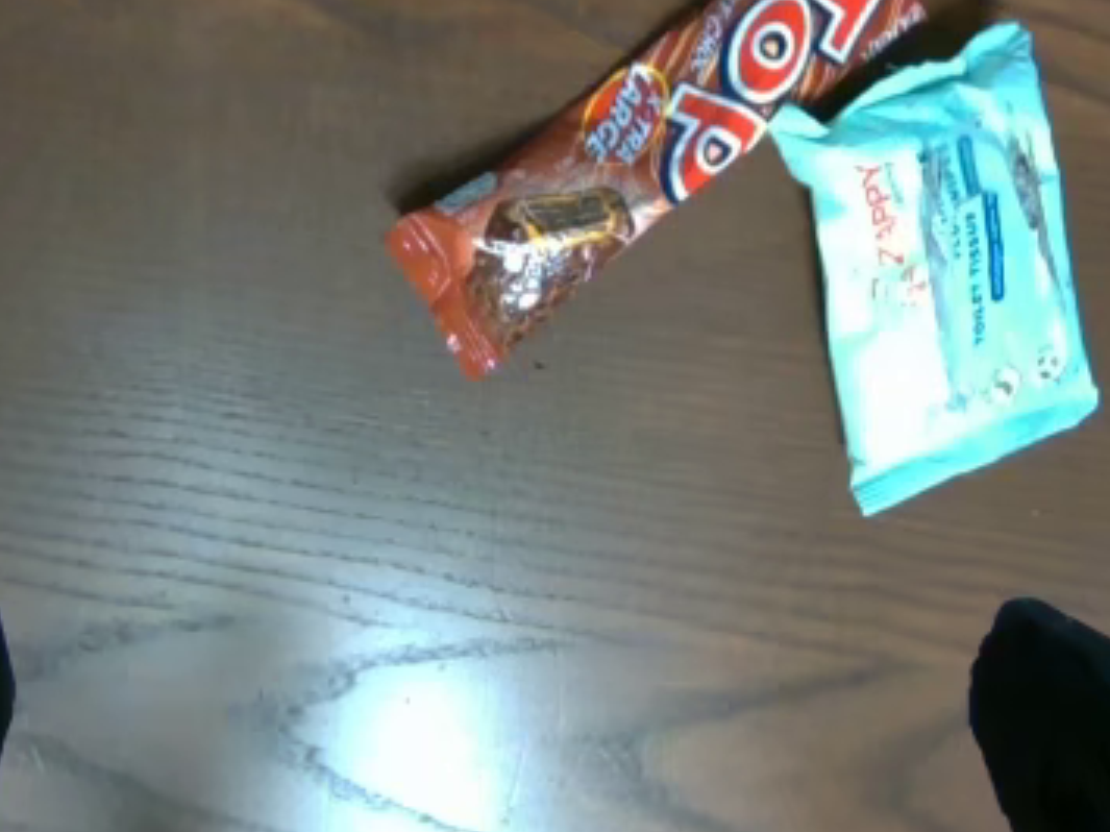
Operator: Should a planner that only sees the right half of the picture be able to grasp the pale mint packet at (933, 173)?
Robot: yes
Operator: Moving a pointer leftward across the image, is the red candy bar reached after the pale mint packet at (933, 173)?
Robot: yes
